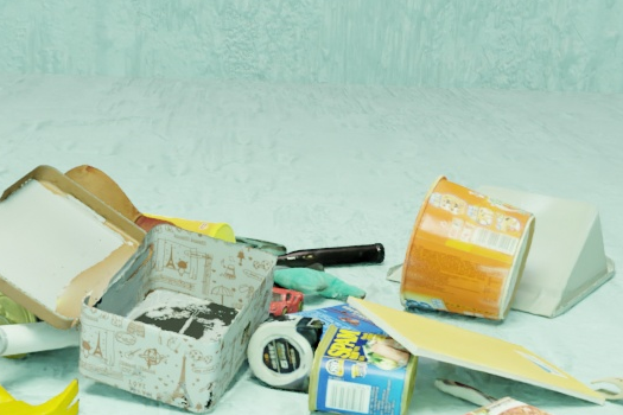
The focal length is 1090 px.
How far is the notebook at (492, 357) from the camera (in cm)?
99.4
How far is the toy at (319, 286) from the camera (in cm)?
121.8
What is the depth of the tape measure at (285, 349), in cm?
98.3
